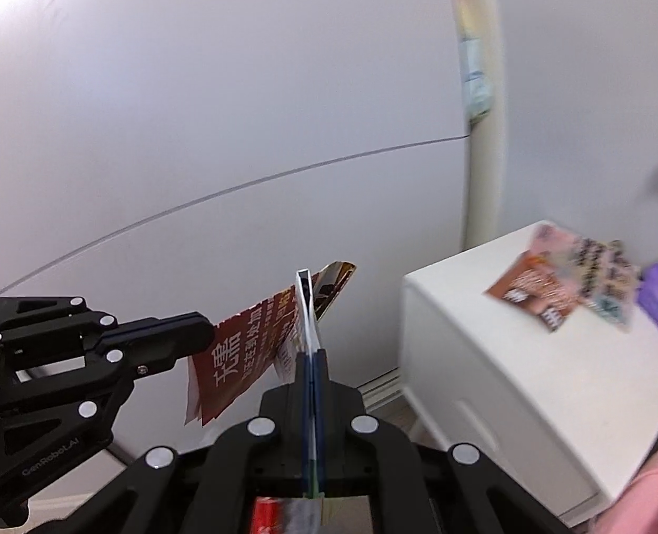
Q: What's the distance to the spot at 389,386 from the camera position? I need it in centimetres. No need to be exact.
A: Approx. 77 centimetres.
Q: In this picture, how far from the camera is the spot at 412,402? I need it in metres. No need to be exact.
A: Approx. 0.54 metres.
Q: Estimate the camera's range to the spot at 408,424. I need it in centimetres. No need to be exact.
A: Approx. 75 centimetres.
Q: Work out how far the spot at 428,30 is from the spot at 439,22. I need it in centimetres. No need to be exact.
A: Approx. 4 centimetres.
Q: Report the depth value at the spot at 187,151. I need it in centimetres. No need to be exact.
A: Approx. 35 centimetres.
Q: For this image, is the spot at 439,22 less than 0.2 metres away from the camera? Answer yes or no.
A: No.
